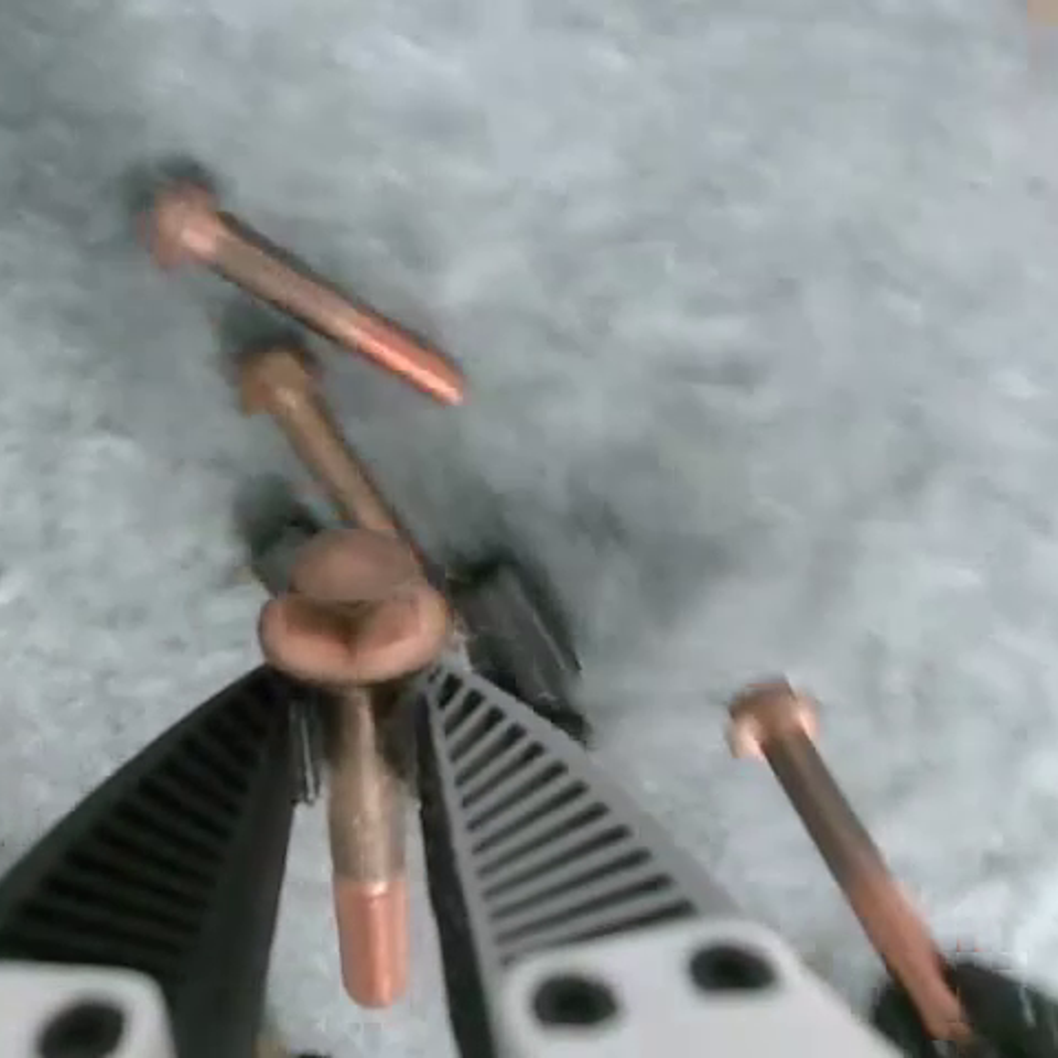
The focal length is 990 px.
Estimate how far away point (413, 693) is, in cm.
11.7
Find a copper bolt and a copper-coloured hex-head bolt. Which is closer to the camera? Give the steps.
Copper bolt: pixel (195, 230), depth ≈ 20.6 cm
Copper-coloured hex-head bolt: pixel (772, 717), depth ≈ 22.6 cm
Depths: 20.6 < 22.6
Closer to the camera: copper bolt
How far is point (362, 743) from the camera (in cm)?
11.8
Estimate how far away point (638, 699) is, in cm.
24.6
